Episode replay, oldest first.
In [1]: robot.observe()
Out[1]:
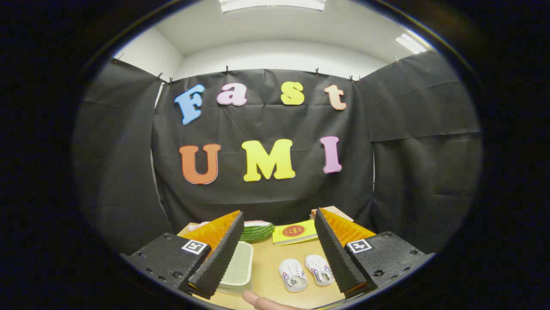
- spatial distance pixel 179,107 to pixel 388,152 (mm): 1711
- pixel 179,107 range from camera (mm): 825
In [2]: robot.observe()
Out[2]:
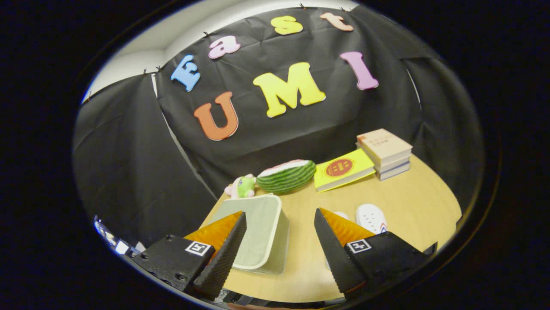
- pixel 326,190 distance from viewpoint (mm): 567
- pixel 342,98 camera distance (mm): 641
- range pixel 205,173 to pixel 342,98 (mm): 1157
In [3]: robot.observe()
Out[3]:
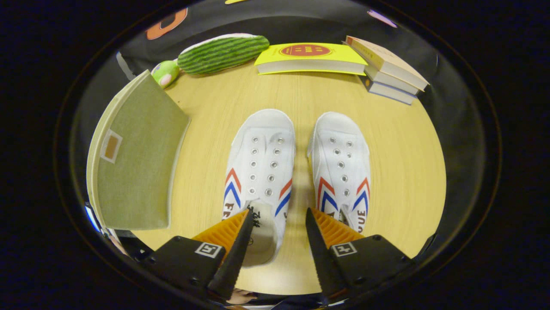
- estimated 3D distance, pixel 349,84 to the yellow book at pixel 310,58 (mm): 131
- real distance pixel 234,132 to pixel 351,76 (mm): 375
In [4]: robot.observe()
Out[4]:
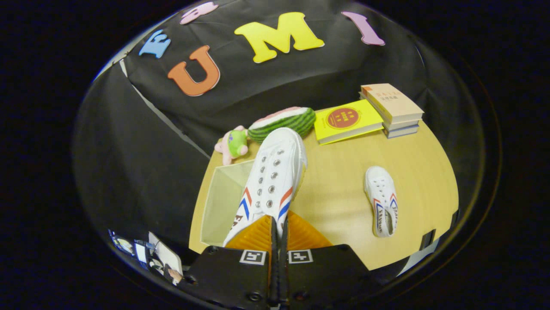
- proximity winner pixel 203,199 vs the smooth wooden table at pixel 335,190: smooth wooden table at pixel 335,190
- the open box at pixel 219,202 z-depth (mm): 363
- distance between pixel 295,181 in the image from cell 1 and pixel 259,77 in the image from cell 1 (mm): 934
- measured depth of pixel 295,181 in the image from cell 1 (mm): 910
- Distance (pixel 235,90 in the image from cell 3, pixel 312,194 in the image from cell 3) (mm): 300
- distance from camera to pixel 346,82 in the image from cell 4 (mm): 537
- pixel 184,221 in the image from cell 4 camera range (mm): 781
